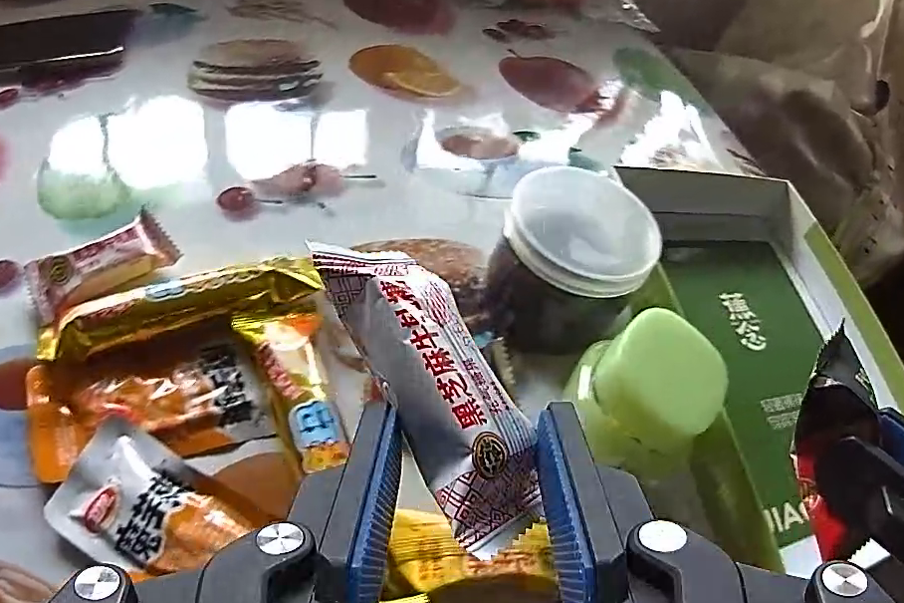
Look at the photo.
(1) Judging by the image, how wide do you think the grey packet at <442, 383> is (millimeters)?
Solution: 21 millimeters
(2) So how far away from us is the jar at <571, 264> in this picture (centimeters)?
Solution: 24.1 centimeters
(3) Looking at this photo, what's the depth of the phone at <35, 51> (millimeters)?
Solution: 340 millimeters
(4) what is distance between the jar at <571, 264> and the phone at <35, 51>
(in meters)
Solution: 0.393 meters
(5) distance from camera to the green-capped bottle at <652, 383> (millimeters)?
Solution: 205 millimeters
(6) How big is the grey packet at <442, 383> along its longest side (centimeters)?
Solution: 6.6 centimeters
